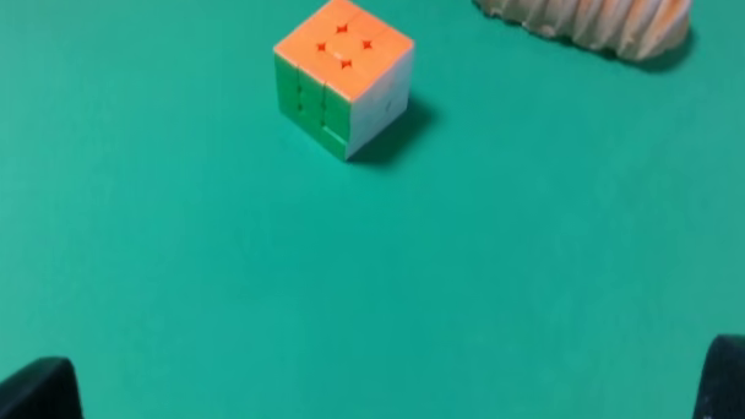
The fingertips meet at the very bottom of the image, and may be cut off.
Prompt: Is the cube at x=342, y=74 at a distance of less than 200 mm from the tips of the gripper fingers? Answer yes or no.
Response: No

